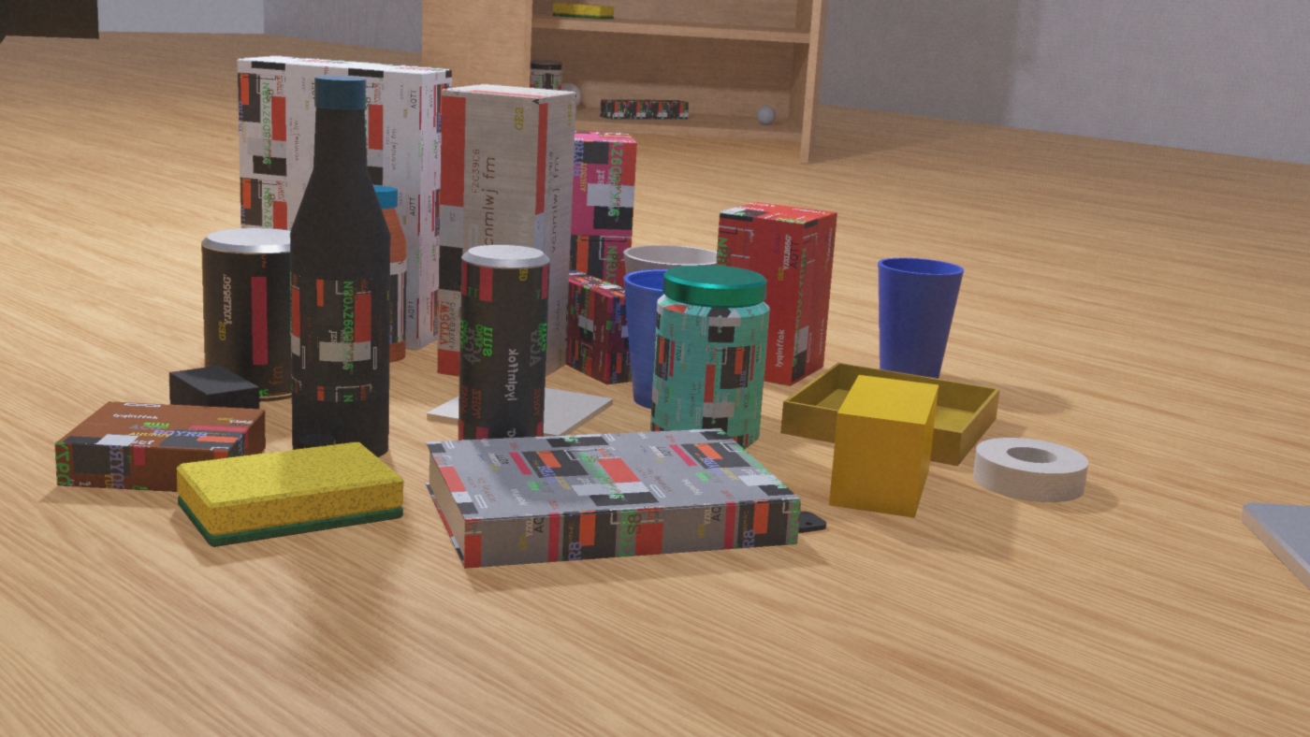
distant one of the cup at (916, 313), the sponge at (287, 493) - the cup
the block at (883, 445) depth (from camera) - 838 mm
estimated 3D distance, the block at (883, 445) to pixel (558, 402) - 269 mm
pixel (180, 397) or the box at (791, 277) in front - pixel (180, 397)
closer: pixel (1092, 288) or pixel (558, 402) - pixel (558, 402)
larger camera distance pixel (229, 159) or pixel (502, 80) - pixel (502, 80)
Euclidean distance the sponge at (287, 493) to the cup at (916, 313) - 543 mm
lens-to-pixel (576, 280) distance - 1114 mm
